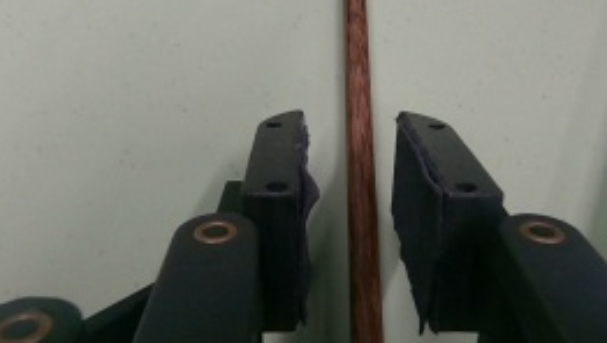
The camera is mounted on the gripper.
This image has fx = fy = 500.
1. how about the wooden chopstick seen at (360, 75), is it farther than 3 inches from the camera
(yes/no)
yes
2. What's the depth to pixel (230, 239)? A rough figure will do. Write numbers in words.
three inches
3. Find which of pixel (457, 232) and pixel (135, 45) lies farther from the camera.
pixel (135, 45)
4. How far is pixel (96, 225) from where the picture was taken? A rough figure will do. Write numbers in words.
four inches
5. Between pixel (256, 170) and pixel (578, 174), which is further from where the shot was taken?
pixel (578, 174)
6. Depth of pixel (24, 239) from the viewer? A rough figure will do. Write numbers in words.
four inches
7. Distance from pixel (135, 45) to pixel (457, 232)? A rough figure will do. Write numbers in words.
four inches
